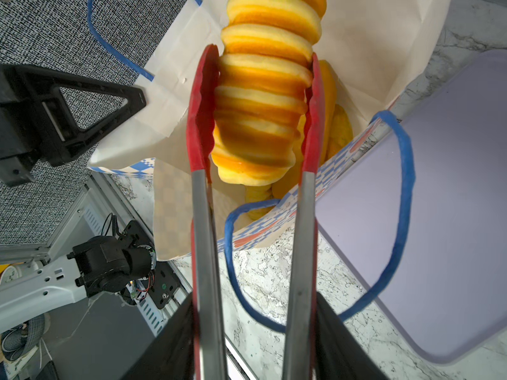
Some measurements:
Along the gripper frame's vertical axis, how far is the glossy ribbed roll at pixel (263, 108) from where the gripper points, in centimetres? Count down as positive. -6.9
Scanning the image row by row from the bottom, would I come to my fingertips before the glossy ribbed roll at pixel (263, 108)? yes
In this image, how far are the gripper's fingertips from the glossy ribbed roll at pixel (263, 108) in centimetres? 9.0
